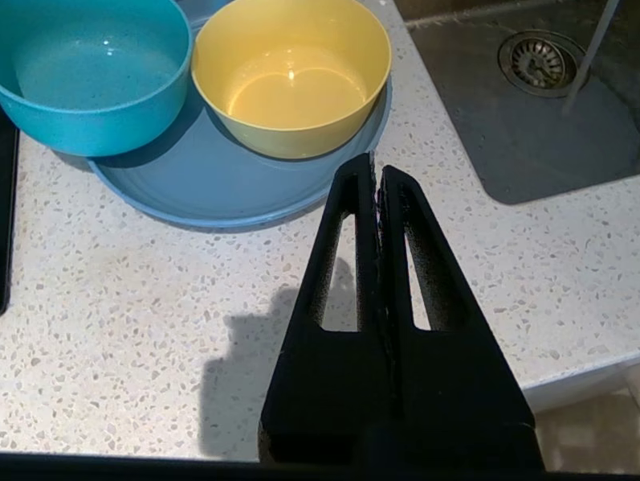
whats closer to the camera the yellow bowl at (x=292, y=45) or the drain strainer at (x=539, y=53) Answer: The yellow bowl.
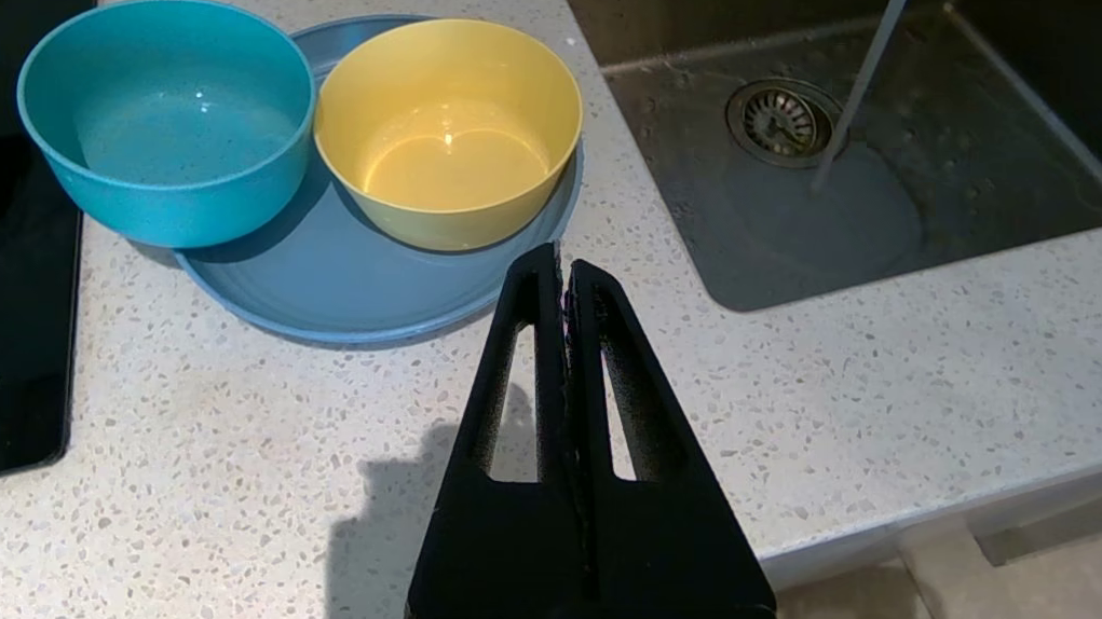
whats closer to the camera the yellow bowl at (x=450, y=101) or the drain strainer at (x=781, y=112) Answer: The yellow bowl.
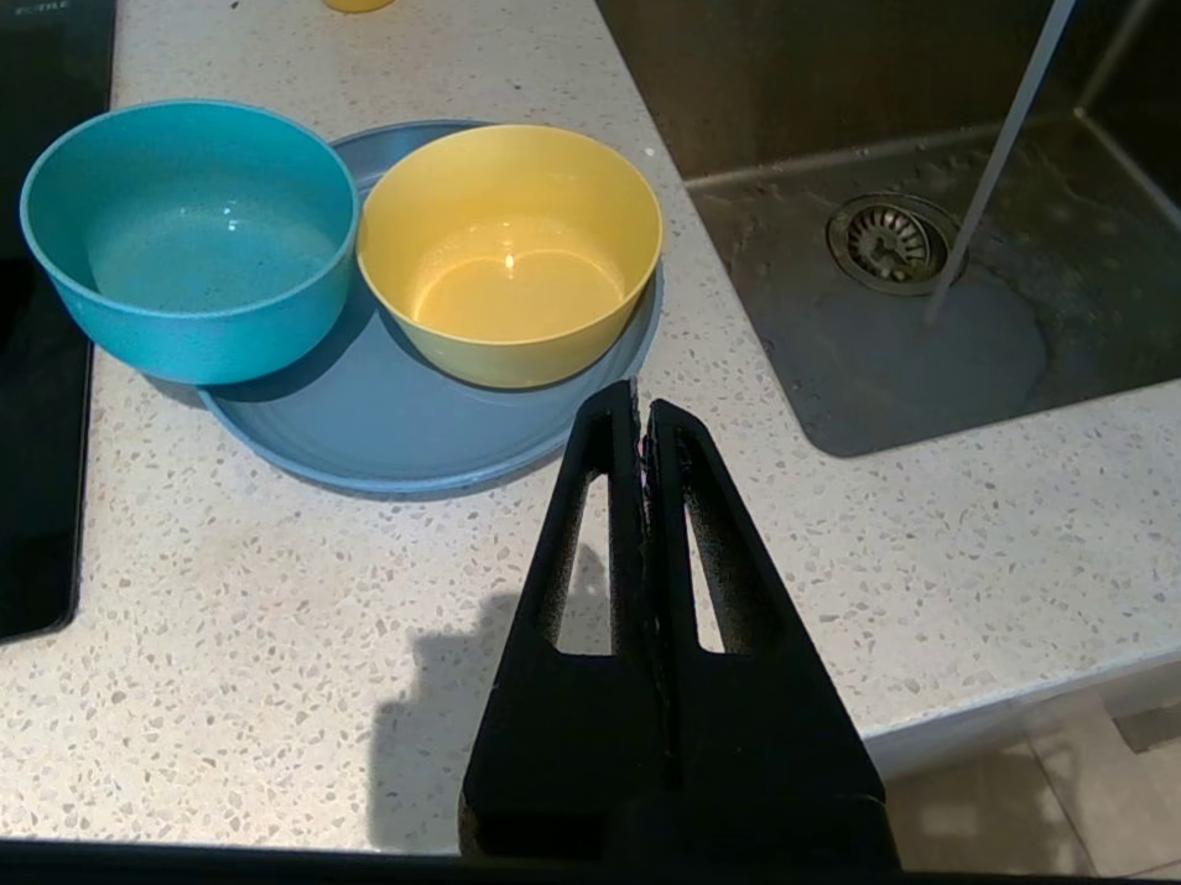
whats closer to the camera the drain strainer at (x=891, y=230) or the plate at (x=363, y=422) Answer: The plate.
